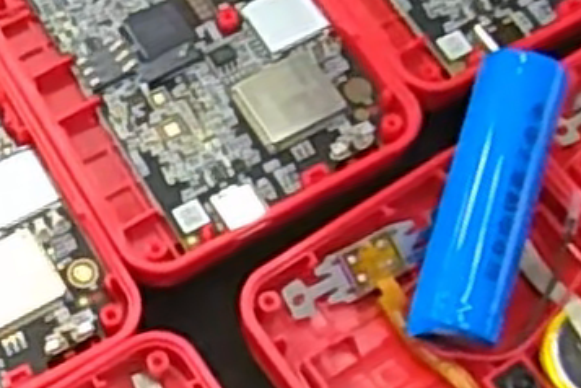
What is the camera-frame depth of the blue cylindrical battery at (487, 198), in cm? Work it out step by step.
Opposite edges: (528, 51), (450, 343)
Actual size across the view ≈ 5.1 cm
Apparent size = √((528 - 450)² + (343 - 51)²) = 302 px
Focal length ≈ 1070 px
Distance = focal length · actual size / apparent size = 1070 · 5.1 / 302 = 18.1 cm
